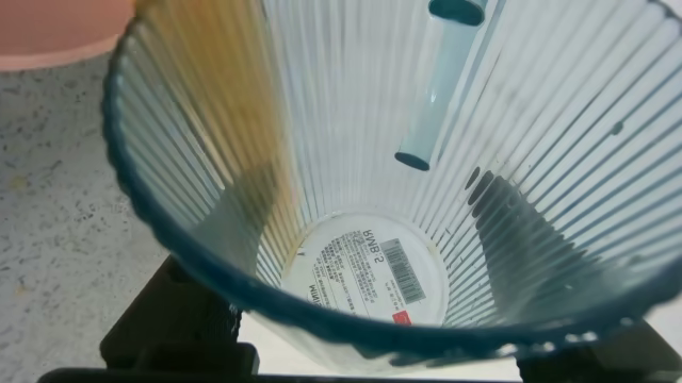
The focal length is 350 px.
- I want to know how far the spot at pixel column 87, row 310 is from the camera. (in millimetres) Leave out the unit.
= 232
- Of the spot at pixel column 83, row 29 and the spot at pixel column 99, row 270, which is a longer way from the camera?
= spot at pixel column 99, row 270
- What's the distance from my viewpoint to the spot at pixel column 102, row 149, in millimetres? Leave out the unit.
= 191
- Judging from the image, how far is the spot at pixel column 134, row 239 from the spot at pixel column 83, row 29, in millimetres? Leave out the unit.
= 200
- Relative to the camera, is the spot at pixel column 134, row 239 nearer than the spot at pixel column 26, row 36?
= no
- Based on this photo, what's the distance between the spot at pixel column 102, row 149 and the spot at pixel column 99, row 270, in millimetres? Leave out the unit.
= 89
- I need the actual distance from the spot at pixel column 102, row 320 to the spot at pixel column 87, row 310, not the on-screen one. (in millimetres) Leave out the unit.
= 25
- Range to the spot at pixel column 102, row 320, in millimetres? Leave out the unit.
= 252
